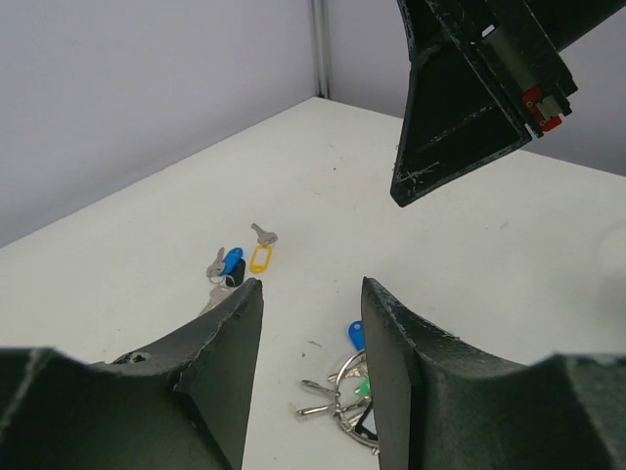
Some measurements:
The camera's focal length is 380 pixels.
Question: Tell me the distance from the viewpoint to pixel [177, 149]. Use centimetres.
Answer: Roughly 73.0 centimetres from the viewpoint.

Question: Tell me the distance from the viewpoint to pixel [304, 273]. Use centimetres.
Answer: Roughly 45.8 centimetres from the viewpoint.

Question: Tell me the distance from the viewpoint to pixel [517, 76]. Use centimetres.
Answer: Roughly 16.1 centimetres from the viewpoint.

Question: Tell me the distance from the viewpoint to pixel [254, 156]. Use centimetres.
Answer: Roughly 69.7 centimetres from the viewpoint.

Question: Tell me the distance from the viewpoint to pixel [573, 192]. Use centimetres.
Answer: Roughly 52.5 centimetres from the viewpoint.

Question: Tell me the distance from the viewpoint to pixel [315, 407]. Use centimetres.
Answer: Roughly 33.3 centimetres from the viewpoint.

